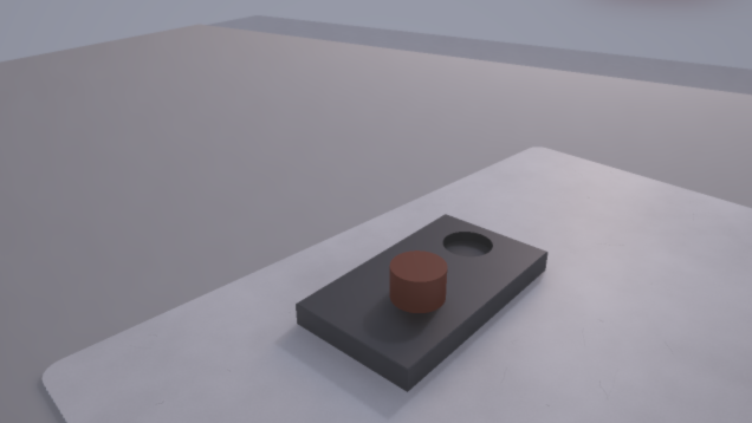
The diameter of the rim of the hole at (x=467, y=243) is 1.2 inches.
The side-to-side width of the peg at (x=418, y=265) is 1.1 inches.
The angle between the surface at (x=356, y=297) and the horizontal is 0°.
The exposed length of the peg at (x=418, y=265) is 0.7 inches.
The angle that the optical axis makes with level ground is 27°.
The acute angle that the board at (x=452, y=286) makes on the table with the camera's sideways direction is 48°.
